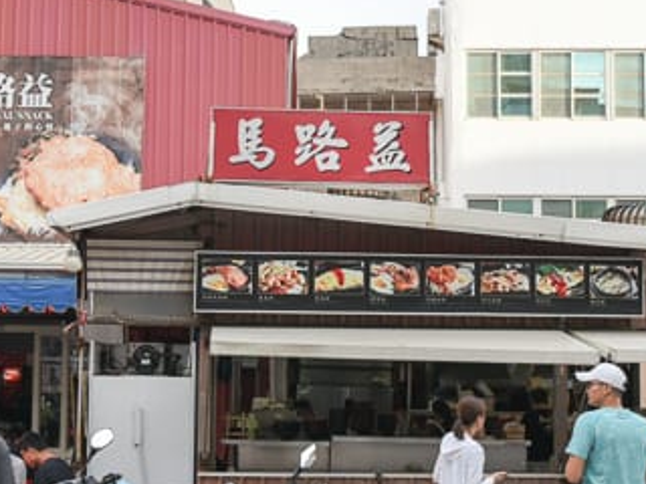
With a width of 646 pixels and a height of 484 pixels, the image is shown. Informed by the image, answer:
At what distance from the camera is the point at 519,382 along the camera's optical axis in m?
12.4

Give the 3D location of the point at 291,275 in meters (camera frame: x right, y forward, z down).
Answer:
(-0.29, 10.68, 0.31)

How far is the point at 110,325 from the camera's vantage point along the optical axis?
10860 mm

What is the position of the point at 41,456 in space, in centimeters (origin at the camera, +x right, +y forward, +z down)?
(-197, 806, 151)

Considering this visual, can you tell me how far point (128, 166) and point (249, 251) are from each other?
16.5ft

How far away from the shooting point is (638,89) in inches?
896

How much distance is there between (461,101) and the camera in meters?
23.0

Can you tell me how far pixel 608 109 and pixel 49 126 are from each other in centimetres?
1154

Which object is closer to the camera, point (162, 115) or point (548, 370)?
point (548, 370)

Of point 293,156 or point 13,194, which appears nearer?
point 293,156

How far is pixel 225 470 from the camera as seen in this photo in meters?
10.7

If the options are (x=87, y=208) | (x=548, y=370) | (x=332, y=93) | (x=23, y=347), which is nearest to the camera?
(x=87, y=208)

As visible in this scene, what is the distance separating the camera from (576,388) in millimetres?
11799

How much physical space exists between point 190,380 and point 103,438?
430 cm

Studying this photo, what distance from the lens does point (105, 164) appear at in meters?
15.7

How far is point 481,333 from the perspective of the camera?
417 inches

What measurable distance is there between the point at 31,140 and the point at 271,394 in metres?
5.64

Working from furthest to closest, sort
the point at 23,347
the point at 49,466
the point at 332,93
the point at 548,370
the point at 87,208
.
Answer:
the point at 332,93 → the point at 23,347 → the point at 548,370 → the point at 87,208 → the point at 49,466

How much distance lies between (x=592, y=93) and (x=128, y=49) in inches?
407

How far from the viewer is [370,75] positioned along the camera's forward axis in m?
28.4

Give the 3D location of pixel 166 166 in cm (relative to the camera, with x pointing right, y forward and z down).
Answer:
(-213, 1584, -103)

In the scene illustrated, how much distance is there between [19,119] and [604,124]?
463 inches

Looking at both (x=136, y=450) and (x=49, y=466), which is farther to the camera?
(x=136, y=450)
